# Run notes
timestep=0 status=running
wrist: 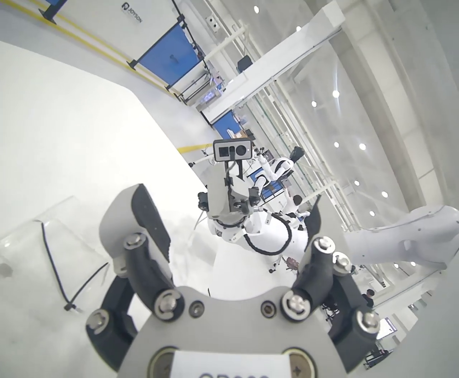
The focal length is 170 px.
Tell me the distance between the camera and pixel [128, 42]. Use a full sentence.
In camera coordinates, pixel [128, 42] has a depth of 7.7 feet.

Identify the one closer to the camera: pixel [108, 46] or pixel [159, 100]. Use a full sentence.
Between pixel [108, 46] and pixel [159, 100], the one that comes first in depth is pixel [108, 46].

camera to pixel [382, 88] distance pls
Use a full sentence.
Pixel [382, 88] sits 9.7 feet from the camera.

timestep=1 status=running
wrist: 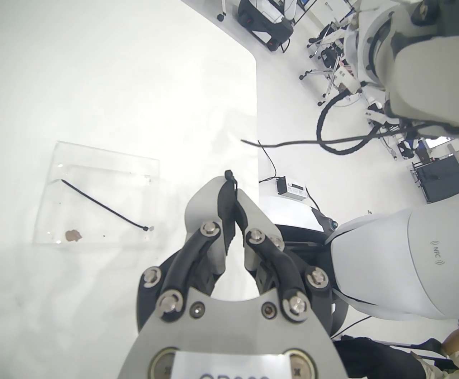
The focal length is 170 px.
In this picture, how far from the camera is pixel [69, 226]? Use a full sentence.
From where the picture was taken, pixel [69, 226] is about 0.5 feet away.

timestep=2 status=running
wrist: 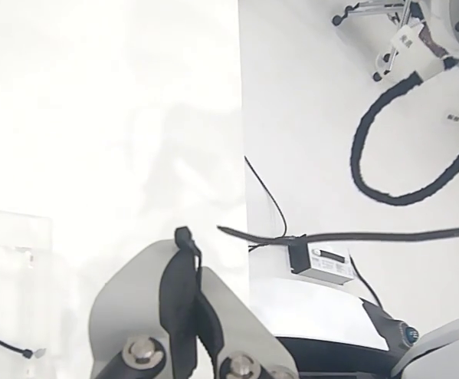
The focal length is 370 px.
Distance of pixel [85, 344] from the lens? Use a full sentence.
Seen from the camera, pixel [85, 344] lies at a depth of 0.7 feet.

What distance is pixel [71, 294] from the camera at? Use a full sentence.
From the lens, pixel [71, 294] is about 0.7 feet away.

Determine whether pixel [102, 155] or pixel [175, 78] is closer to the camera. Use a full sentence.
Out of pixel [102, 155] and pixel [175, 78], closest to the camera is pixel [102, 155].

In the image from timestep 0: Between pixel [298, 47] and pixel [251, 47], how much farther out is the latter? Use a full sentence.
The camera's distance to pixel [251, 47] is greater than its distance to pixel [298, 47] by 3.5 feet.

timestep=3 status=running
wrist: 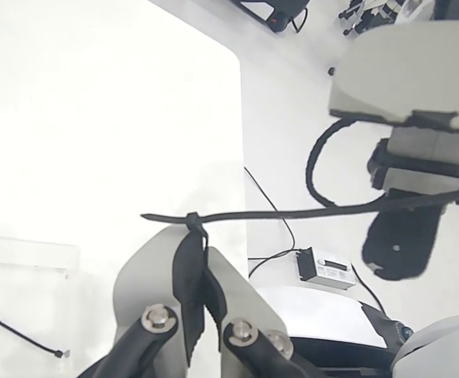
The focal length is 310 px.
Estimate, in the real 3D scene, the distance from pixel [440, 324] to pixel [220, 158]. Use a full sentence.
distance from pixel [440, 324] to pixel [220, 158] is roughly 1.3 feet

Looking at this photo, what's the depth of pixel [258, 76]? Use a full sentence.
Pixel [258, 76] lies at roughly 6.9 feet from the camera.

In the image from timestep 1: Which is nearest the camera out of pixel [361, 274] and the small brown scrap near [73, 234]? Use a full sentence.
Pixel [361, 274] and the small brown scrap near [73, 234] differ in depth, and the closer of them is the small brown scrap near [73, 234].

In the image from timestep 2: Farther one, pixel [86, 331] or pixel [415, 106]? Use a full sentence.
Checking pixel [86, 331] against pixel [415, 106], the farther from the camera turns out to be pixel [415, 106].

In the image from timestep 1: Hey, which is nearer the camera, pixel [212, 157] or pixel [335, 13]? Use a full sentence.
Weighing pixel [212, 157] against pixel [335, 13] for camera distance, the nearer is pixel [212, 157].

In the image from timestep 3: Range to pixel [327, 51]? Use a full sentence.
Pixel [327, 51] sits 9.5 feet from the camera.

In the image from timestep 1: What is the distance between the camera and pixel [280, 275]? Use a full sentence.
The z-distance from the camera to pixel [280, 275] is 0.2 feet.

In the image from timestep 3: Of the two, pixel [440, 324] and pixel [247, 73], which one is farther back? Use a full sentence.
Out of pixel [440, 324] and pixel [247, 73], the one further from the camera is pixel [247, 73].

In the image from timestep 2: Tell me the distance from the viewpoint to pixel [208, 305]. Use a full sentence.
Looking through the camera, pixel [208, 305] is about 0.4 feet away.

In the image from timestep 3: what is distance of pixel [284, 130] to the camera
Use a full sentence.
The distance from the camera to pixel [284, 130] comes out to 6.4 feet.

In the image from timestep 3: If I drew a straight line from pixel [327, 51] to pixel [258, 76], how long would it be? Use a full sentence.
As the crow flies, pixel [327, 51] to pixel [258, 76] is 3.7 feet.

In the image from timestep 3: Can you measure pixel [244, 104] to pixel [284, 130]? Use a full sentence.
The straight-line distance between pixel [244, 104] and pixel [284, 130] is 1.0 feet.

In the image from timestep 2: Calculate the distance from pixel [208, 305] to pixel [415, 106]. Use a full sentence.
The real-world distance between pixel [208, 305] and pixel [415, 106] is approximately 11.0 feet.

